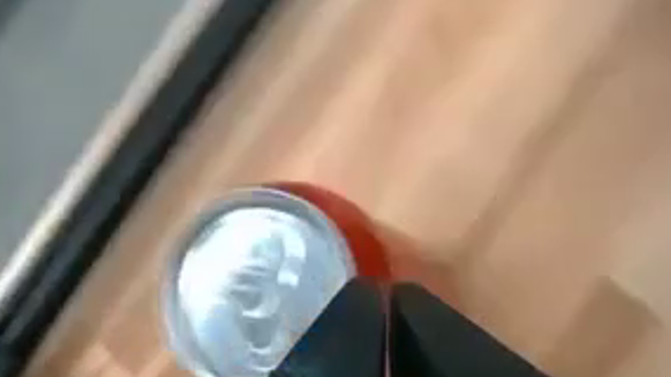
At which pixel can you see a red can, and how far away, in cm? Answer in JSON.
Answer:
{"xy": [250, 290], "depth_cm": 19.6}

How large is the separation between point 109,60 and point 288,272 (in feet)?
4.475

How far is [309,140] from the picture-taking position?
335 millimetres

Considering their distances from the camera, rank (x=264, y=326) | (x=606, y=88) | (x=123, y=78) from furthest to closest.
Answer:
(x=123, y=78)
(x=606, y=88)
(x=264, y=326)

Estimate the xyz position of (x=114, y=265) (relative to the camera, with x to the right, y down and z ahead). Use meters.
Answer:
(-0.104, 0.036, 0.356)

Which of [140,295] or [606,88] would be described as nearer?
[606,88]

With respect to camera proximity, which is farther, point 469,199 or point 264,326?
point 469,199

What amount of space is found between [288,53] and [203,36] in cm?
4.0

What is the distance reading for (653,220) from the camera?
282 mm

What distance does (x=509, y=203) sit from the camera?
300 mm

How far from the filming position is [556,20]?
0.308 meters

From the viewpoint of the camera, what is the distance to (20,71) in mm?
1543

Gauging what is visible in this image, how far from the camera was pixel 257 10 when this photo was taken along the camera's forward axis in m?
0.349

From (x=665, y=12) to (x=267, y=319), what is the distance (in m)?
0.203

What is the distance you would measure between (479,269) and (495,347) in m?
0.221

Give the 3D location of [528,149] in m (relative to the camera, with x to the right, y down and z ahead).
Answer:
(0.076, -0.015, 0.302)

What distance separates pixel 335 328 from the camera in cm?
8.7

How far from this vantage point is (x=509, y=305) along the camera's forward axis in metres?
0.293
